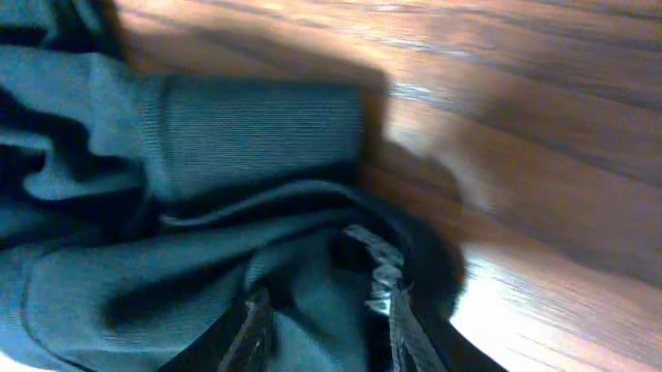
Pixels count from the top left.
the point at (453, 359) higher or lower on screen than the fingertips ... Lower.
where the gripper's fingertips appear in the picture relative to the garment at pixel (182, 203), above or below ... Below.
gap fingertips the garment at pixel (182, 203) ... 2.7 in.
